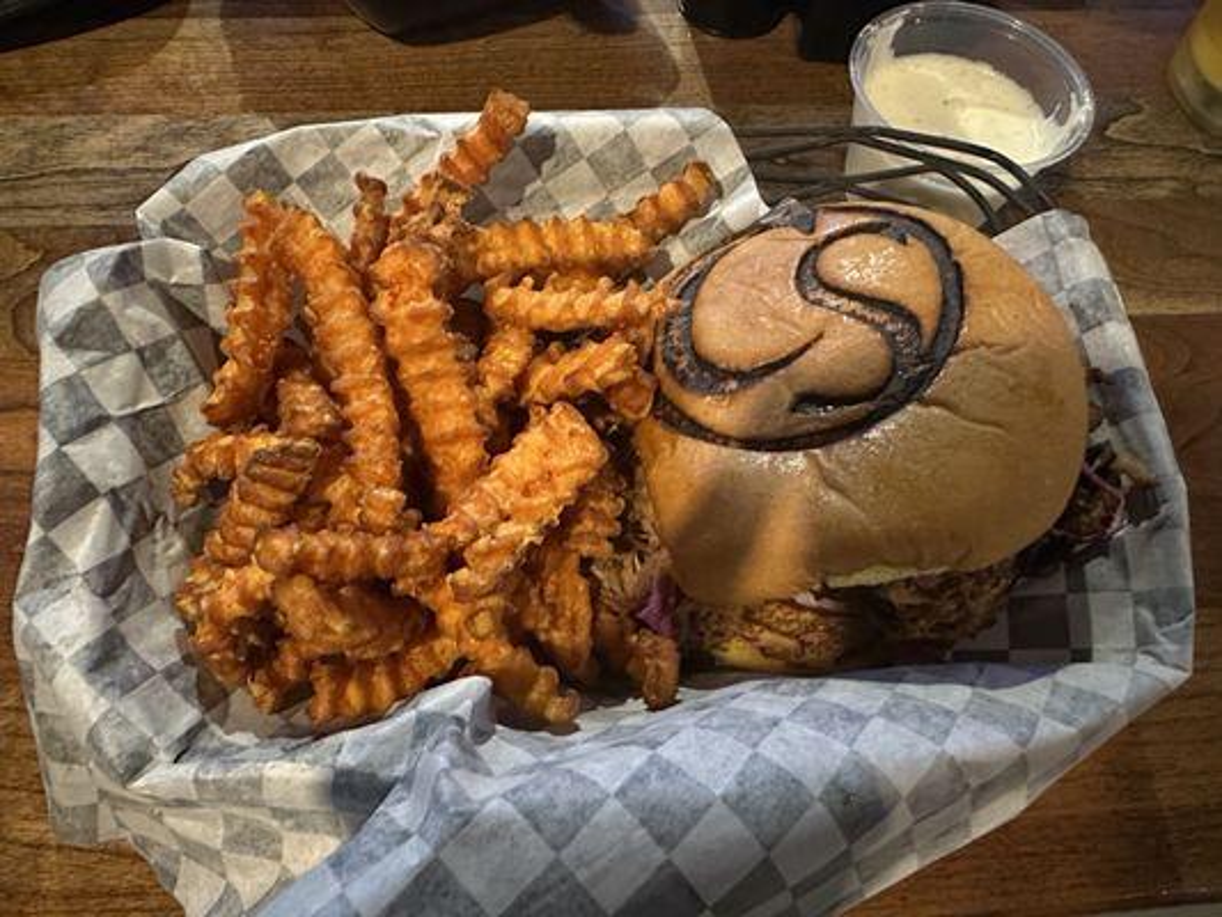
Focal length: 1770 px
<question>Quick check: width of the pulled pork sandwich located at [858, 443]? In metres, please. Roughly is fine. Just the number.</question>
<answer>0.12</answer>
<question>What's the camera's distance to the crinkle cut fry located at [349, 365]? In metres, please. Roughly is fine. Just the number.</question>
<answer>0.42</answer>
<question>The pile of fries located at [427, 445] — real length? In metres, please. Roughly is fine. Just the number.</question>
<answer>0.16</answer>
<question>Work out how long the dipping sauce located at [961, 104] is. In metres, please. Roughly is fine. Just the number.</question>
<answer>0.07</answer>
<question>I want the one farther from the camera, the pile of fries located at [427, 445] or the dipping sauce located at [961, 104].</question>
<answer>dipping sauce</answer>
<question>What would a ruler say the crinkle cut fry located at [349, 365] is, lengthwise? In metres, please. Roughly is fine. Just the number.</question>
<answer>0.08</answer>
